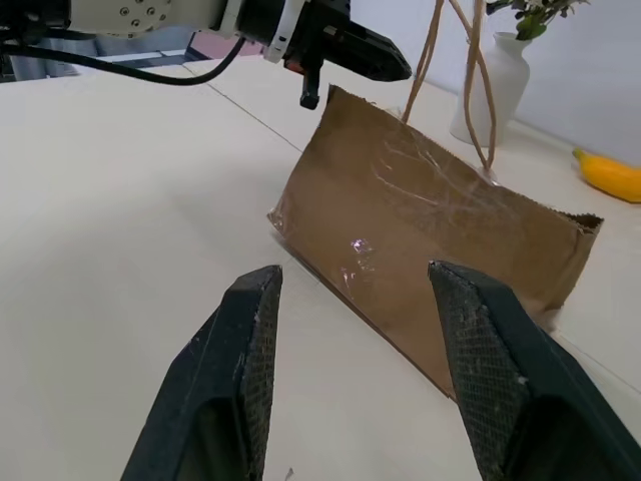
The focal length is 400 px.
Prompt: Which would the camera see as farther away: the surface at [175, 228] or the surface at [568, 156]?
Response: the surface at [568, 156]

Prompt: i need the depth for the surface at [626, 363]
I need it in centimeters.
Response: about 28.5 cm

Prompt: how far the surface at [370, 317] from the surface at [438, 278]
I need it in centimeters.
Response: about 18.8 cm

Prompt: The surface at [313, 97]: less than 66 cm from camera?
Response: yes

Prompt: Tell me how far into the scene the surface at [254, 33] sits, measured from the camera. I need it in centimeters.
Response: about 28.1 cm

Prompt: Judging by depth only, is the surface at [370, 317] nearer to the viewer than the surface at [438, 278]?
Response: no

